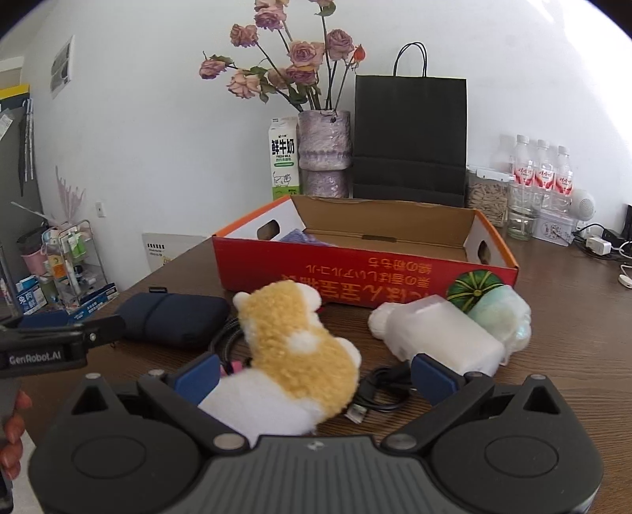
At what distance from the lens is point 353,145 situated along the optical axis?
61.3 cm

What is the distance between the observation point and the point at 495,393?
75mm

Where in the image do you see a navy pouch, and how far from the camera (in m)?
[174,318], 0.253 m

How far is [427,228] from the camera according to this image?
0.460m

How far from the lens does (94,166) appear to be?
1111mm

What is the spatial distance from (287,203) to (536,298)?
0.422 metres

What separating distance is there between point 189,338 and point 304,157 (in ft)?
1.845

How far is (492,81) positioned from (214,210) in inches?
37.74

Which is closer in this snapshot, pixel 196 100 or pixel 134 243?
pixel 196 100

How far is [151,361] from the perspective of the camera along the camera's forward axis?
245 mm

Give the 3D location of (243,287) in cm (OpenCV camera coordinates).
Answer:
(-8.8, 0.3, 34.7)

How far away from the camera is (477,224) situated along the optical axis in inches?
15.76

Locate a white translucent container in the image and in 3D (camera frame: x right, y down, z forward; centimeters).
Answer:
(439, 336), at (9.1, 3.8, 20.5)

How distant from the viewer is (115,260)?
1.365m

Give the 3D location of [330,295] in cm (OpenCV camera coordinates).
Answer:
(1.4, 1.1, 31.1)

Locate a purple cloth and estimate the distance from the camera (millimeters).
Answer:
[300, 238], 292 millimeters

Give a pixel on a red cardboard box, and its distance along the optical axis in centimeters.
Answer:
(356,281), 29.1 centimeters

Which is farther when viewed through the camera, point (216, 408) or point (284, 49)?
point (284, 49)

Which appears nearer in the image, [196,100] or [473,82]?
[473,82]

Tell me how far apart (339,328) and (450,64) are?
70.1cm

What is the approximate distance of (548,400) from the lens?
6.3cm
